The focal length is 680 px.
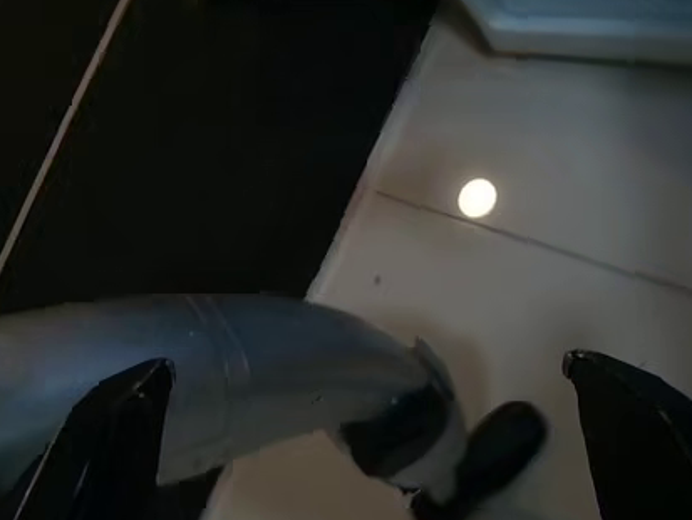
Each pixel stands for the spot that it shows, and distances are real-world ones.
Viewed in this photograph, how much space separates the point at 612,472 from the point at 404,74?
890mm

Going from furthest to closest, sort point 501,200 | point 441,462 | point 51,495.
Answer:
point 501,200, point 441,462, point 51,495

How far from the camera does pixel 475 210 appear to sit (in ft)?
2.757

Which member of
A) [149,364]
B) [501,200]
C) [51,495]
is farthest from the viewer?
[501,200]

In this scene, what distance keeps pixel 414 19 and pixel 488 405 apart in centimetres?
54.0

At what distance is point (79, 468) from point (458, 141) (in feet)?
2.767

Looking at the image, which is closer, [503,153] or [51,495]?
[51,495]

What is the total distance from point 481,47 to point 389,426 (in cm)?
57.8

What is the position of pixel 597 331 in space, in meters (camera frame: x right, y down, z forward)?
(0.261, 0.074, 0.718)

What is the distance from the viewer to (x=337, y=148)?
0.967 m

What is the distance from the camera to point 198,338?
0.328 m

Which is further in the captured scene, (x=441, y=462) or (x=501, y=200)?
(x=501, y=200)

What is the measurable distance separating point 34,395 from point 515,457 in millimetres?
536

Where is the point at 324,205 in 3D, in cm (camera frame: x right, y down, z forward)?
(-3.1, -7.7, 95.4)

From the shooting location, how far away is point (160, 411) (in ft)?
0.343

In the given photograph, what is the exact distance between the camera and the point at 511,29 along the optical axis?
87.1 centimetres

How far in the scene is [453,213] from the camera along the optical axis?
85.5 cm

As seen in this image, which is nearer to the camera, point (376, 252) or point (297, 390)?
point (297, 390)

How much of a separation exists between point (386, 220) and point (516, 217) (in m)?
0.172

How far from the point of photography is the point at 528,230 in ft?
2.634

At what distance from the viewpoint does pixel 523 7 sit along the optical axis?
2.815 feet

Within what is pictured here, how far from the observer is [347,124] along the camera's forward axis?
96.7 cm

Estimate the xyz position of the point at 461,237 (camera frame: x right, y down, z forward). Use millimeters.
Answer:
(141, -28, 839)
